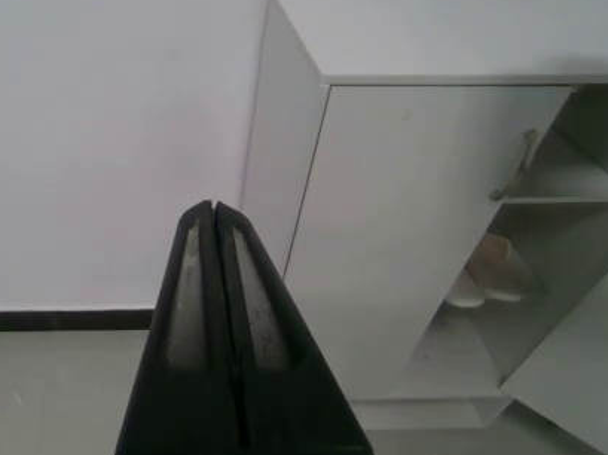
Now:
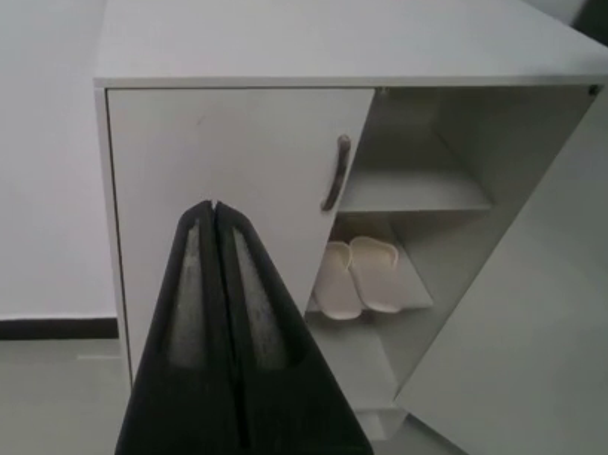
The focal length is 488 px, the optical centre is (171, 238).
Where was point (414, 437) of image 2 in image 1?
[512, 426]
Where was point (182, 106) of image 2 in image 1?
[393, 102]
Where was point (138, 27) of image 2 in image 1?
[332, 28]
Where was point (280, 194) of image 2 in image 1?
[456, 185]
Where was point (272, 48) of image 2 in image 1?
[468, 48]
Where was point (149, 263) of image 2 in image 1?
[318, 251]
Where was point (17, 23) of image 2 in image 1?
[172, 23]
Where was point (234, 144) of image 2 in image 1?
[429, 139]
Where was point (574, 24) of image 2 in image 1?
out of view
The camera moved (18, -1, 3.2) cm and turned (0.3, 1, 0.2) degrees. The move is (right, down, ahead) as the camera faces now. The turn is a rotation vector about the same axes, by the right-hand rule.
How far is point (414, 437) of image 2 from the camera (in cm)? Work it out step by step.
In image 1: (512, 426)
Lens distortion: small
Corrected for the turn = (512, 426) rotated by (-0.3, -1, -0.2) degrees = (501, 426)
Parallax in x = 501 - 414 = 87 px
Pixels from centre = 501 - 171 = 330 px
Depth = (focal length * move right - pixels from centre * move ahead) / parallax = (488 * 18 - 330 * 3.2) / 87 = (8784 - 1056) / 87 = 7728 / 87 = 88.8 cm
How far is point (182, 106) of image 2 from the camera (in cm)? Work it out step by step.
In image 1: (393, 102)
Lens distortion: small
Corrected for the turn = (393, 102) rotated by (-0.3, -1, -0.2) degrees = (382, 105)
Parallax in x = 382 - 182 = 200 px
Pixels from centre = 382 - 171 = 211 px
Depth = (focal length * move right - pixels from centre * move ahead) / parallax = (488 * 18 - 211 * 3.2) / 200 = (8784 - 675.2) / 200 = 8108.8 / 200 = 40.5 cm
